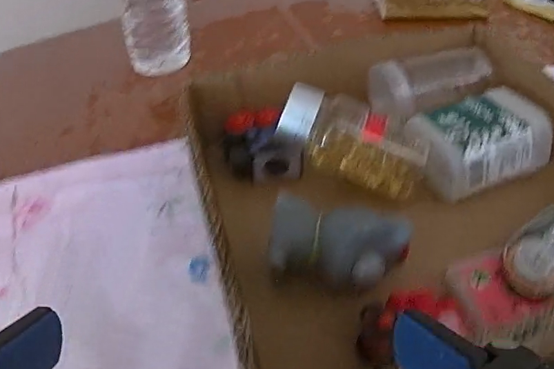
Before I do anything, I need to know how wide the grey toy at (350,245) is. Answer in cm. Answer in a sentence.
A gripper closing on the grey toy at (350,245) needs an opening of about 4.0 cm.

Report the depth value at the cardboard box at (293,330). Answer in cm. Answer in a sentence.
The cardboard box at (293,330) is at a depth of 26.3 cm.

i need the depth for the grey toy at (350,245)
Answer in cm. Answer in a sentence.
The grey toy at (350,245) has a depth from the camera of 24.0 cm.

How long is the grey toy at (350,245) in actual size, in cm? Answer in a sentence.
Measured end to end, the grey toy at (350,245) is approximately 6.9 cm.

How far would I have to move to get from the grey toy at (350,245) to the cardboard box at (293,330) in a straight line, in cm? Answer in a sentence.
The distance from the grey toy at (350,245) to the cardboard box at (293,330) is 5.7 cm.

